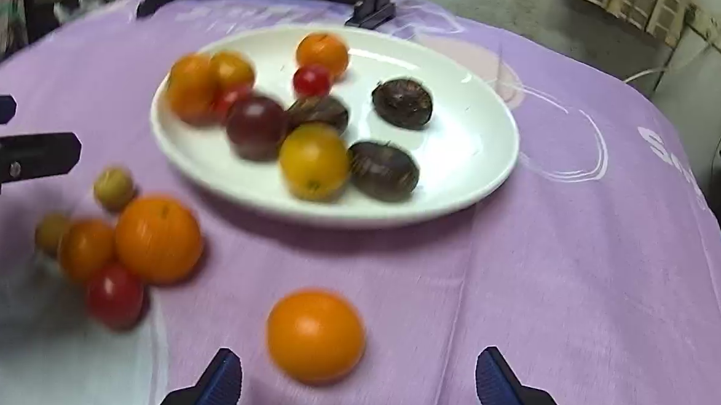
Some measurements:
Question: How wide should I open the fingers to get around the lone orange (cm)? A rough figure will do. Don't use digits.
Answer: Four centimetres.

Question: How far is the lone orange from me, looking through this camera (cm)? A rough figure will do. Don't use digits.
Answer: Fourteen centimetres.

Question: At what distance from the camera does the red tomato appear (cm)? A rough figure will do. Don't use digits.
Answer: Fourteen centimetres.

